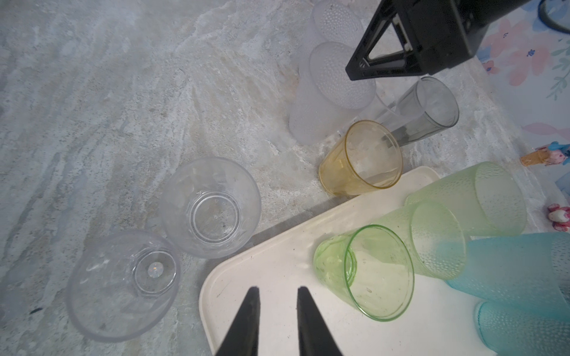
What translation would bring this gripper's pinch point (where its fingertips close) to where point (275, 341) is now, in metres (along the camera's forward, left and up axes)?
(0.113, 0.005, -0.103)

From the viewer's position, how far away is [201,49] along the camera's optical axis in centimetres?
27.8

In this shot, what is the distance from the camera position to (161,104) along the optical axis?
0.242 meters

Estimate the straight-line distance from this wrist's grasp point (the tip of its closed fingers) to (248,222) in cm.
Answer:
14.0

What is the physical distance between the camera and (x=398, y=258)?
0.195m

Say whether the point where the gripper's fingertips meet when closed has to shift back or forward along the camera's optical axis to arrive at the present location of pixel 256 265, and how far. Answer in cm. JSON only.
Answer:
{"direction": "forward", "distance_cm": 12.8}

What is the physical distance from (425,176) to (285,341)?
311 mm

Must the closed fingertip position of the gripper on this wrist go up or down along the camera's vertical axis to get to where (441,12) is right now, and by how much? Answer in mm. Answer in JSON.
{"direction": "up", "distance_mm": 150}

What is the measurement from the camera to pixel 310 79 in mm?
194

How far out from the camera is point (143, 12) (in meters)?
0.268

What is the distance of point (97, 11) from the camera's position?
25.0cm

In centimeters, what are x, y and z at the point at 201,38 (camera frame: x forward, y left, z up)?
(28.3, 11.2, 19.1)

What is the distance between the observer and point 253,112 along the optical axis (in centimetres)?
27.5

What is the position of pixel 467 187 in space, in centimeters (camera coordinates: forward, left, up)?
(21.4, -20.0, -0.4)

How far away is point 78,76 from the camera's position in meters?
0.225

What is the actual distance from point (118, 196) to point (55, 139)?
3.28 inches

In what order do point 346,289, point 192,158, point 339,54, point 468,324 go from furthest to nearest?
point 468,324 > point 192,158 > point 339,54 > point 346,289

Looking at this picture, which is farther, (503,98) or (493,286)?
(503,98)

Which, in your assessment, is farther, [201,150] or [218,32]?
[218,32]

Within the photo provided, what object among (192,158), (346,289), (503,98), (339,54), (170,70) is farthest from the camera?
(503,98)

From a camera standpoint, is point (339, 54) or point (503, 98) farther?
point (503, 98)

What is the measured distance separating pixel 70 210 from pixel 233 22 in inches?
12.09

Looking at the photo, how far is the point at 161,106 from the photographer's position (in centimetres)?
24.2

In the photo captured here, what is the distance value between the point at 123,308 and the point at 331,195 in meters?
0.250

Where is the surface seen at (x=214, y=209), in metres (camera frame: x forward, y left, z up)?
(0.228, 0.075, -0.028)

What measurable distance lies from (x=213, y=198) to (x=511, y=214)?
1.064 feet

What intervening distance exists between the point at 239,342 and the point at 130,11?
37.5 centimetres
